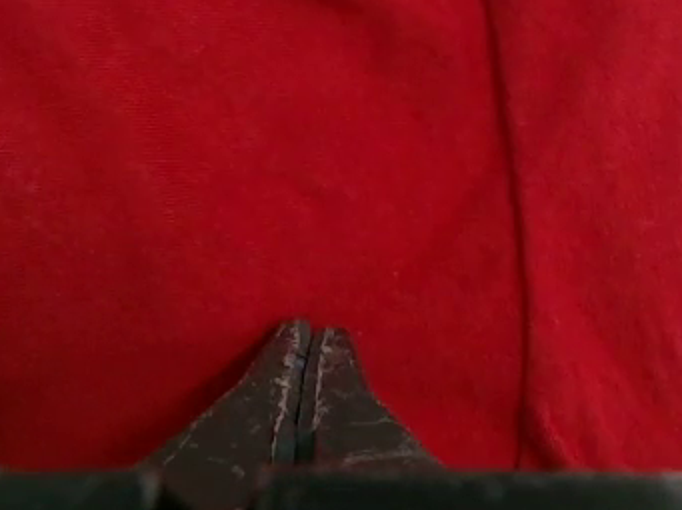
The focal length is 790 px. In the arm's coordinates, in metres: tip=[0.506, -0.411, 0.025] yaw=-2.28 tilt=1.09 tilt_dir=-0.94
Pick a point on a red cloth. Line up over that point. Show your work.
Red cloth: pixel (121, 69)
Where the gripper would land: (314, 343)
Gap right in the image ≈ -0.038 m
Gap up in the image ≈ 0.049 m
Image right, in the arm's axes = (cos(yaw), sin(yaw)) = (cos(-2.28), sin(-2.28)) = (-0.651, -0.759)
Image up, in the arm's axes = (-sin(yaw), cos(yaw)) = (0.759, -0.651)
Move = gap right × image right + gap up × image up = -0.038 × (-0.651, -0.759) + 0.049 × (0.759, -0.651) = (0.062, -0.003) m
Goal = tip + move = (0.506, -0.411) + (0.062, -0.003) = (0.568, -0.414) m
Length of the move = √(0.062² + (-0.003)²) = 0.062 m
Lined up before moving (within 0.02 m)? 0.062 ≥ 0.02, so no
